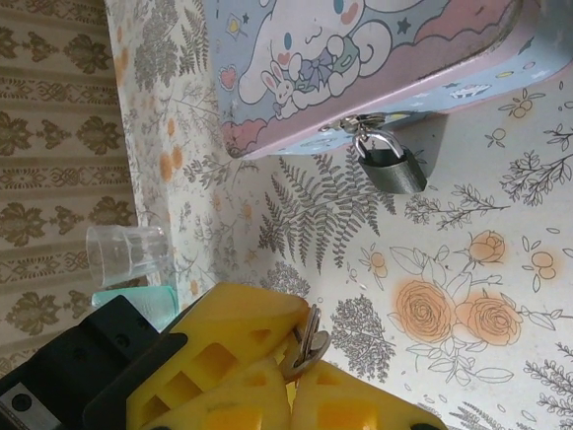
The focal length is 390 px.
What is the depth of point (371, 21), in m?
0.15
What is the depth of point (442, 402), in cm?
23.3
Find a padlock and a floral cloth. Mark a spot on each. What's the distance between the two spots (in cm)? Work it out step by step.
Padlock: pixel (393, 170), depth: about 20.8 cm
Floral cloth: pixel (455, 290), depth: about 21.8 cm
Difference across the image: about 7.7 cm
Depth difference = 21.8 - 20.8 = 1.0 cm
Total distance = sqrt(difference across the image^2 + depth difference^2) = sqrt(7.7^2 + 1.0^2) = 7.8 cm
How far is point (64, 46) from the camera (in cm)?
64.4
